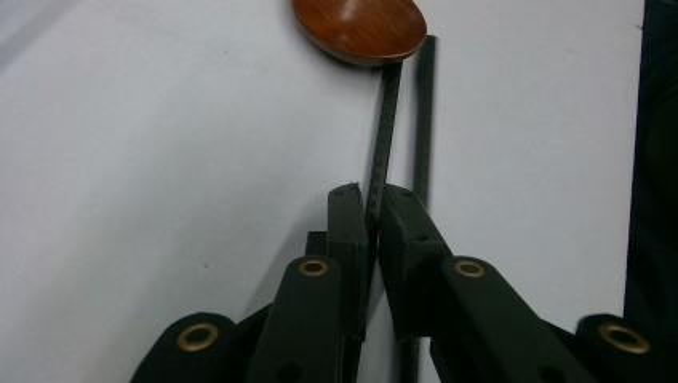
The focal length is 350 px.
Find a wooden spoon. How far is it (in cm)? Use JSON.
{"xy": [368, 31], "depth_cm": 13.6}
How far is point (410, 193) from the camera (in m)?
0.094
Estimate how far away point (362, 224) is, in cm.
8.2
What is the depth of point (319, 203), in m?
0.119
